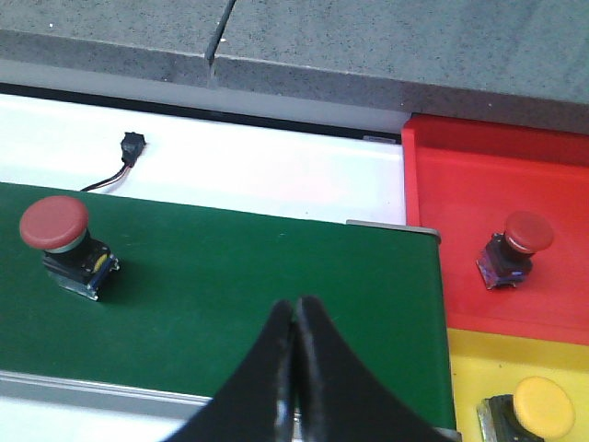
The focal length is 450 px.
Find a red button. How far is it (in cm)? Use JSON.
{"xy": [56, 220], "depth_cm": 27.6}
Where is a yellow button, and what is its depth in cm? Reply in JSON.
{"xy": [545, 412], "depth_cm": 28.5}
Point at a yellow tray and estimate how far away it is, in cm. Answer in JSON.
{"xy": [490, 363], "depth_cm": 38.1}
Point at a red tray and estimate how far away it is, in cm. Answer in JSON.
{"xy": [473, 172], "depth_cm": 51.1}
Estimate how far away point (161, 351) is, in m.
0.304
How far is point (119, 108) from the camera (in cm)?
54.3
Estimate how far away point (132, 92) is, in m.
0.527
